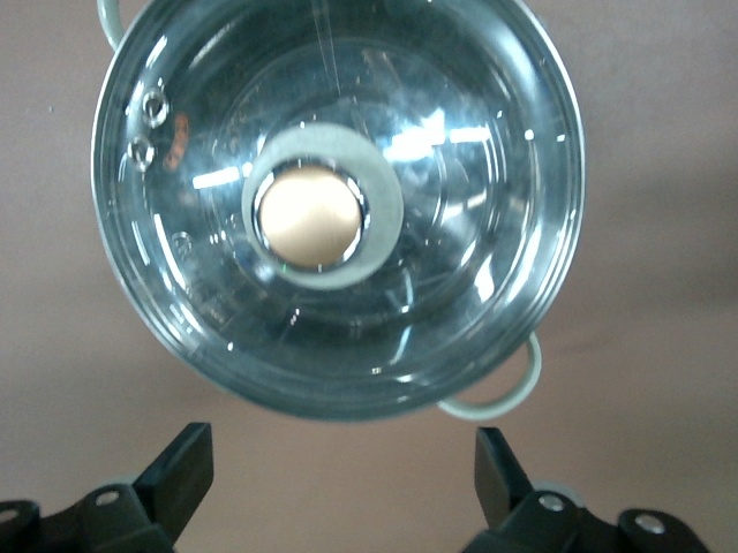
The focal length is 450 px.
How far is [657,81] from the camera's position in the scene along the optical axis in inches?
12.63

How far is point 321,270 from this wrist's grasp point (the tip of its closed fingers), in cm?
6.8

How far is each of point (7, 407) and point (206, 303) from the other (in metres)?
0.322

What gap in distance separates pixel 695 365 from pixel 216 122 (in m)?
0.411

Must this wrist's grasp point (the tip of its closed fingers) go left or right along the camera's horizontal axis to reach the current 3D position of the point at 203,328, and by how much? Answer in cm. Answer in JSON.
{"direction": "left", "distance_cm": 8.2}

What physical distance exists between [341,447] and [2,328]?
0.321 metres

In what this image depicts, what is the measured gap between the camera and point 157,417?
0.410 metres

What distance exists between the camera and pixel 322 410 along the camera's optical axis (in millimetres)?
243

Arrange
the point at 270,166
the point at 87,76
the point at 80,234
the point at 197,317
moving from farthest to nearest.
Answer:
the point at 80,234
the point at 87,76
the point at 197,317
the point at 270,166

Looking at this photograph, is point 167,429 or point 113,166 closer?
point 113,166

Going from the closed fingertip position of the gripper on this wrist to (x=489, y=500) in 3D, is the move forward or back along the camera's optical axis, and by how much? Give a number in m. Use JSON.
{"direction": "back", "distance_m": 0.032}

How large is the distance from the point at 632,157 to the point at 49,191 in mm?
461

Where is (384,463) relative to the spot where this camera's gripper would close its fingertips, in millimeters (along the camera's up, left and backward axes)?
(-106, -21, -247)

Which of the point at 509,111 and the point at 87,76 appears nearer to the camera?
the point at 509,111

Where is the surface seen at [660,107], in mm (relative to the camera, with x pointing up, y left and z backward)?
(128, -211, -325)

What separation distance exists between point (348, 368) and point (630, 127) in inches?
10.77

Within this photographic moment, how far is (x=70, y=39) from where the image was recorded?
0.332 m

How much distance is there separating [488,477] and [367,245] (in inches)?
3.59

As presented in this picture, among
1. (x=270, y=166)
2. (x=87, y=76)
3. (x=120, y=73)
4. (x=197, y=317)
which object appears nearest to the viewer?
(x=270, y=166)

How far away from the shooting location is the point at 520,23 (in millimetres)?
202

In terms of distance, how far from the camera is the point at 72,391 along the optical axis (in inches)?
16.05

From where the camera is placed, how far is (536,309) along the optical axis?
0.738 ft

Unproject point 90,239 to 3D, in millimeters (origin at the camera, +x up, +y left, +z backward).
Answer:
(35, 236, -370)

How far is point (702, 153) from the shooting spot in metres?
0.332

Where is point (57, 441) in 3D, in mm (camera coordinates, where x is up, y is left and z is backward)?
(-153, 301, -422)

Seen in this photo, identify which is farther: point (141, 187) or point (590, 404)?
point (590, 404)

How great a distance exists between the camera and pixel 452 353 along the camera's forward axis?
24.0 centimetres
